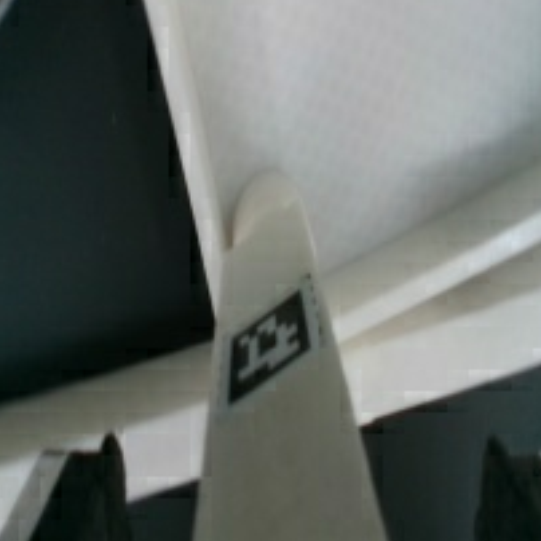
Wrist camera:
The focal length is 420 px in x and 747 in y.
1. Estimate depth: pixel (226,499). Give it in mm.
83 millimeters.
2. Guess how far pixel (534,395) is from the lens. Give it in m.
0.226 meters.
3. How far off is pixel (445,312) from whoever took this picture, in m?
0.182 meters.
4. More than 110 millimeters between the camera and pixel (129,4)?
Yes.
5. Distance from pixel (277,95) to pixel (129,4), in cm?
6.2 centimeters.
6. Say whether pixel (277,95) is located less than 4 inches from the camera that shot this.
No.
